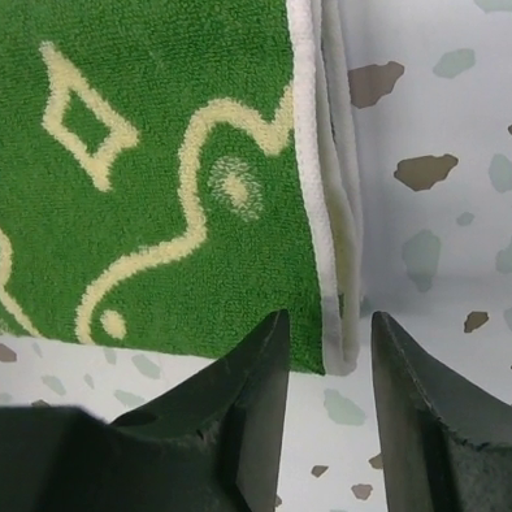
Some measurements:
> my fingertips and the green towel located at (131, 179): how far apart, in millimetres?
83mm
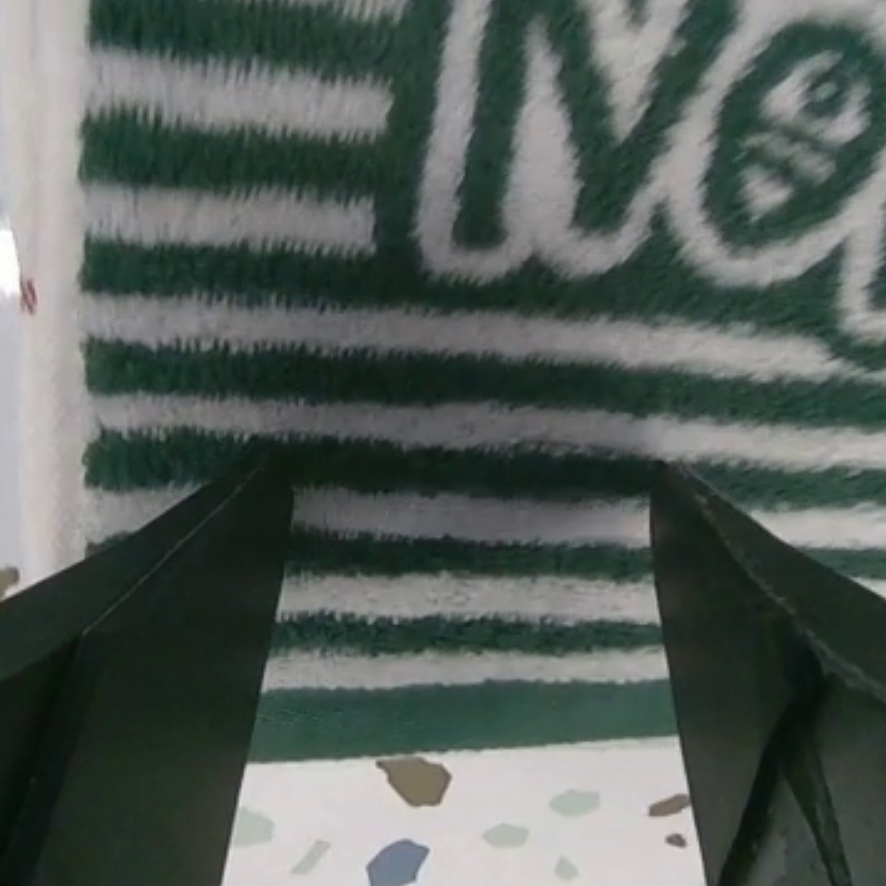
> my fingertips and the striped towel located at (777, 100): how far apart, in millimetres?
72mm
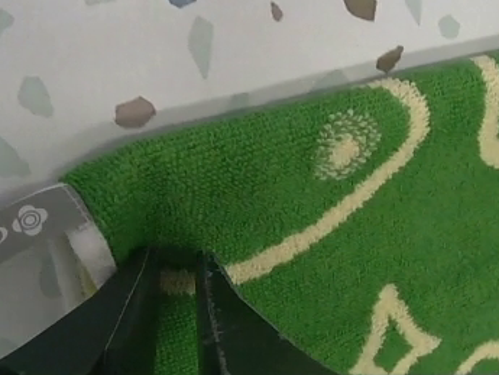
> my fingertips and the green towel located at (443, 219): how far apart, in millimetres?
94mm
